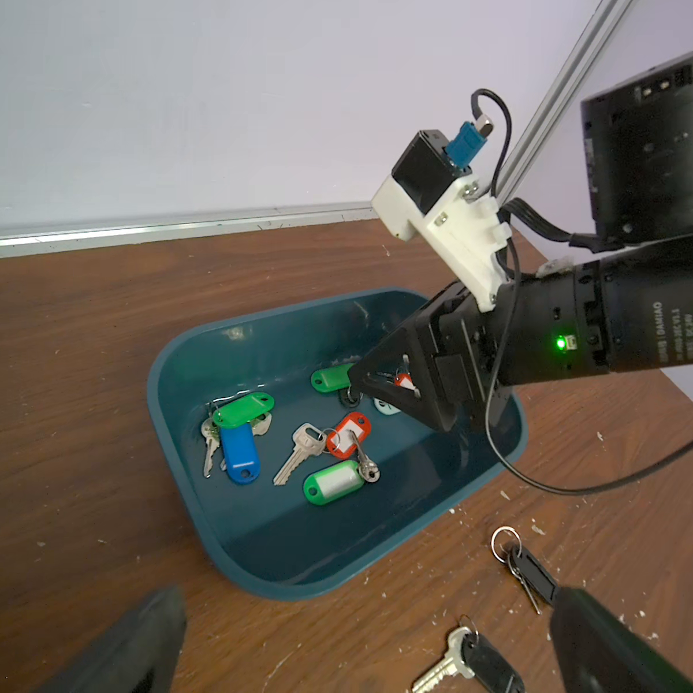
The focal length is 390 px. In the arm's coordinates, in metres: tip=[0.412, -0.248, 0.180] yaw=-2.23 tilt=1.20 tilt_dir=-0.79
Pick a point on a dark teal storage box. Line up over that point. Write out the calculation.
Dark teal storage box: at (287, 547)
Spot straight below the gripper: (264, 672)
Error right in the image ~ 0.006 m
Error up in the image ~ 0.062 m
Image right, in the arm's axes = (cos(yaw), sin(yaw)) = (cos(-2.23), sin(-2.23)) = (-0.612, -0.790)
Image up, in the arm's axes = (-sin(yaw), cos(yaw)) = (0.790, -0.612)
Move = error right * image right + error up * image up = 0.006 * (-0.612, -0.790) + 0.062 * (0.790, -0.612) = (0.045, -0.043) m
New position = tip + move = (0.412, -0.248) + (0.045, -0.043) = (0.457, -0.291) m
Length of the move = sqrt(0.045**2 + (-0.043)**2) = 0.062 m
Already lined up (within 0.02 m)? 0.062 >= 0.02, so no
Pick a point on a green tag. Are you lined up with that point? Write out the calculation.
Green tag: at (334, 482)
Spot straight below the gripper: (264, 672)
Error right in the image ~ 0.033 m
Error up in the image ~ 0.104 m
Image right, in the arm's axes = (cos(yaw), sin(yaw)) = (cos(-2.23), sin(-2.23)) = (-0.612, -0.790)
Image up, in the arm's axes = (-sin(yaw), cos(yaw)) = (0.790, -0.612)
Move = error right * image right + error up * image up = 0.033 * (-0.612, -0.790) + 0.104 * (0.790, -0.612) = (0.062, -0.090) m
New position = tip + move = (0.412, -0.248) + (0.062, -0.090) = (0.474, -0.338) m
Length of the move = sqrt(0.062**2 + (-0.090)**2) = 0.109 m
Lined up (within 0.02 m)? 0.109 >= 0.02, so no
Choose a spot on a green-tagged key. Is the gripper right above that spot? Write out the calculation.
Green-tagged key: at (253, 405)
Spot straight below the gripper: (264, 672)
Error right in the image ~ -0.033 m
Error up in the image ~ 0.150 m
Image right, in the arm's axes = (cos(yaw), sin(yaw)) = (cos(-2.23), sin(-2.23)) = (-0.612, -0.790)
Image up, in the arm's axes = (-sin(yaw), cos(yaw)) = (0.790, -0.612)
Move = error right * image right + error up * image up = -0.033 * (-0.612, -0.790) + 0.150 * (0.790, -0.612) = (0.139, -0.066) m
New position = tip + move = (0.412, -0.248) + (0.139, -0.066) = (0.551, -0.314) m
Length of the move = sqrt(0.139**2 + (-0.066)**2) = 0.154 m
Lined up (within 0.02 m)? 0.154 >= 0.02, so no
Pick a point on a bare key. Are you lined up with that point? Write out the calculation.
Bare key: at (449, 665)
Spot straight below the gripper: (264, 672)
Error right in the image ~ 0.116 m
Error up in the image ~ 0.006 m
Image right, in the arm's axes = (cos(yaw), sin(yaw)) = (cos(-2.23), sin(-2.23)) = (-0.612, -0.790)
Image up, in the arm's axes = (-sin(yaw), cos(yaw)) = (0.790, -0.612)
Move = error right * image right + error up * image up = 0.116 * (-0.612, -0.790) + 0.006 * (0.790, -0.612) = (-0.066, -0.095) m
New position = tip + move = (0.412, -0.248) + (-0.066, -0.095) = (0.346, -0.343) m
Length of the move = sqrt((-0.066)**2 + (-0.095)**2) = 0.116 m
Lined up (within 0.02 m)? 0.116 >= 0.02, so no
